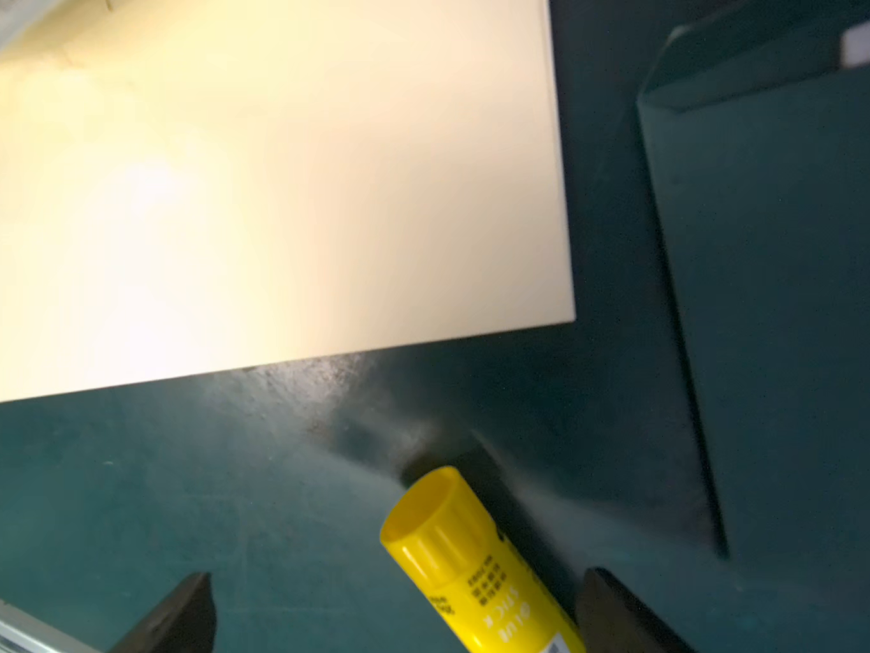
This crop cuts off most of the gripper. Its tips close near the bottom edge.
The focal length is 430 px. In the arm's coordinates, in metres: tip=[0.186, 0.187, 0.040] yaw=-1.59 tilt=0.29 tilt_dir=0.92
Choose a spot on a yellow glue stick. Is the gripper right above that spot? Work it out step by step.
Yellow glue stick: pixel (443, 540)
Going straight down, the gripper lands at: (423, 559)
Error right in the picture ≈ 0.005 m
Error up in the picture ≈ 0.005 m
Picture right, in the arm's axes = (cos(yaw), sin(yaw)) = (cos(-1.59), sin(-1.59)) = (-0.019, -1.000)
Picture up, in the arm's axes = (-sin(yaw), cos(yaw)) = (1.000, -0.019)
Move = error right * picture right + error up * picture up = 0.005 * (-0.019, -1.000) + 0.005 * (1.000, -0.019) = (0.005, -0.005) m
New position = tip + move = (0.186, 0.187) + (0.005, -0.005) = (0.191, 0.182) m
Length of the move = sqrt(0.005^2 + (-0.005)^2) = 0.007 m
Lined up (within 0.02 m)? 0.007 < 0.02, so yes
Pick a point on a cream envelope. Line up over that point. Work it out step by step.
Cream envelope: pixel (209, 184)
Going straight down, the gripper lands at: (423, 559)
Error right in the picture ≈ -0.061 m
Error up in the picture ≈ 0.084 m
Picture right, in the arm's axes = (cos(yaw), sin(yaw)) = (cos(-1.59), sin(-1.59)) = (-0.019, -1.000)
Picture up, in the arm's axes = (-sin(yaw), cos(yaw)) = (1.000, -0.019)
Move = error right * picture right + error up * picture up = -0.061 * (-0.019, -1.000) + 0.084 * (1.000, -0.019) = (0.085, 0.059) m
New position = tip + move = (0.186, 0.187) + (0.085, 0.059) = (0.271, 0.246) m
Length of the move = sqrt(0.085^2 + 0.059^2) = 0.103 m
Lined up before the move (within 0.02 m)? 0.103 >= 0.02, so no
